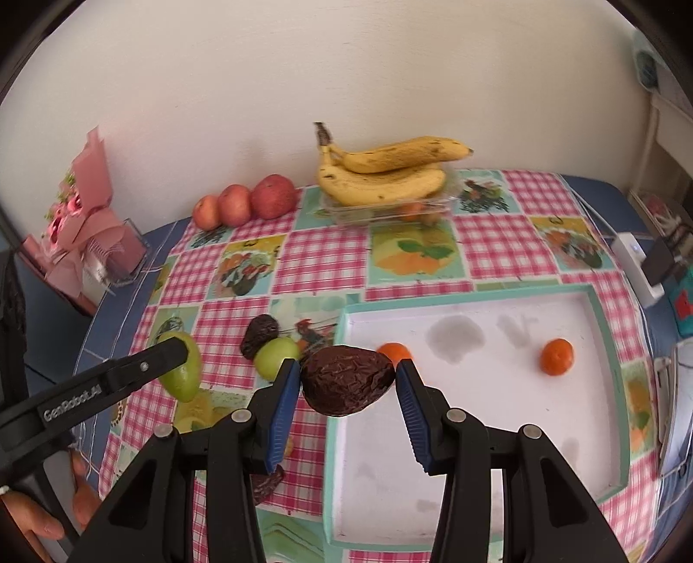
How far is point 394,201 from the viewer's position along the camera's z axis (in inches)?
12.05

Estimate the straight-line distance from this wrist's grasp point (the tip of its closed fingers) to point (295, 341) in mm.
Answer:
175

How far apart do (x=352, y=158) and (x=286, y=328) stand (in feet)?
0.772

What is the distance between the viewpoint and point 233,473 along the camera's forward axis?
5.0 cm

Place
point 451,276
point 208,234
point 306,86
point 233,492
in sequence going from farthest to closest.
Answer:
point 208,234, point 306,86, point 451,276, point 233,492

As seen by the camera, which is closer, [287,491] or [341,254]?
[287,491]

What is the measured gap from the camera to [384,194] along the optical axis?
1.003ft

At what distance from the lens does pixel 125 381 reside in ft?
0.298

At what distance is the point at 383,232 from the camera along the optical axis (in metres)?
0.353

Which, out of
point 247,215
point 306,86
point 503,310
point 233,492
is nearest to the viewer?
point 233,492

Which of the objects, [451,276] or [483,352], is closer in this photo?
[483,352]

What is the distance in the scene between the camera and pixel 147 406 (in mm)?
284

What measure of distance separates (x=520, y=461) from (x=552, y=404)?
204mm

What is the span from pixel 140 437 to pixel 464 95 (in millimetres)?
709

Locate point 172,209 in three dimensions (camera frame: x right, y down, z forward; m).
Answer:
(-0.429, -0.219, 0.530)

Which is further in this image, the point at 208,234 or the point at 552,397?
the point at 208,234

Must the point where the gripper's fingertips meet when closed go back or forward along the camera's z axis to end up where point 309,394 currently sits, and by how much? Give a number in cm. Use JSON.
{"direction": "back", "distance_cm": 1.8}

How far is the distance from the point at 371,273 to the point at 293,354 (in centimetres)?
13.0

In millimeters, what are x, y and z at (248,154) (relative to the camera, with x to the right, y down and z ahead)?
(-182, -270, 425)

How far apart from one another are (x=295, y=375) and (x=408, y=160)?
12.26 inches

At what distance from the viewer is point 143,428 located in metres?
0.265

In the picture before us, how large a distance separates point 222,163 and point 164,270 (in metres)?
0.243

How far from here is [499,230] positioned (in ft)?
1.013

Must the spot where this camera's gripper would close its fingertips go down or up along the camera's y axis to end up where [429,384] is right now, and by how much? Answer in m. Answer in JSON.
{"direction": "down", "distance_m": 0.044}

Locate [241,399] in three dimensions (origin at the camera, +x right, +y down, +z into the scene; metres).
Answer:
(-0.117, 0.114, 0.267)

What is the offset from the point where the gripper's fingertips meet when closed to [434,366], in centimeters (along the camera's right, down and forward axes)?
(8.4, 2.9, 10.9)

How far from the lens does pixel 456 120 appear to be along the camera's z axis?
336 mm
